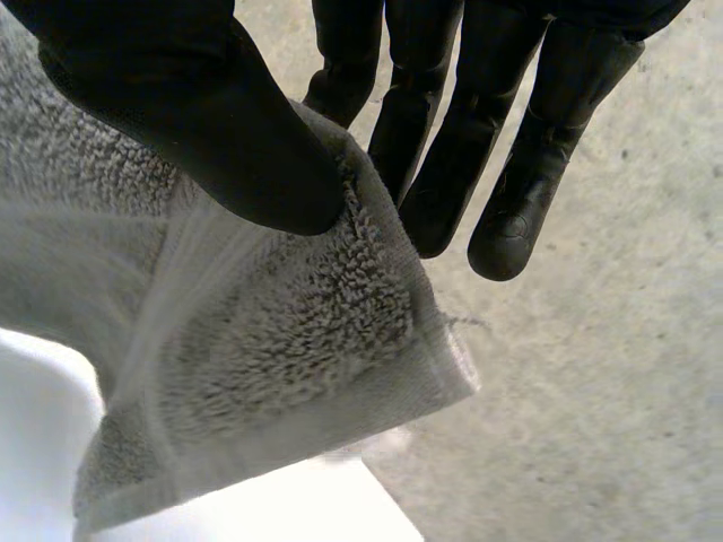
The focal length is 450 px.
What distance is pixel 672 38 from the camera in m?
0.560

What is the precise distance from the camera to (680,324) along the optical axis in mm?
575

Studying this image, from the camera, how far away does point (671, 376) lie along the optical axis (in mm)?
581

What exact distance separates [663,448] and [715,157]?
1.261ft

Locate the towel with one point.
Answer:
(259, 350)

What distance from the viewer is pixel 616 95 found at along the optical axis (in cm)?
58.2

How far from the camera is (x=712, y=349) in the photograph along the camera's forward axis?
0.565 m

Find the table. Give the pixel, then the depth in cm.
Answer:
[282, 501], 54.1 cm

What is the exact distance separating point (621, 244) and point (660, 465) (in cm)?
30.1

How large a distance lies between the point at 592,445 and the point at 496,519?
0.184 metres

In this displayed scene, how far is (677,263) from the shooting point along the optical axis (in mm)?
573

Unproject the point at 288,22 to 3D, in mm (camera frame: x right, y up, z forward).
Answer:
(-113, 405, 729)

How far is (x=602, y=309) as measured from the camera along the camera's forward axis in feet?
1.981

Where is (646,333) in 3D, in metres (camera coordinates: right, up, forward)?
(0.386, -0.089, 0.588)

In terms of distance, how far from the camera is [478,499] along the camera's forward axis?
671mm

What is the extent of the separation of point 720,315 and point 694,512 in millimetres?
262
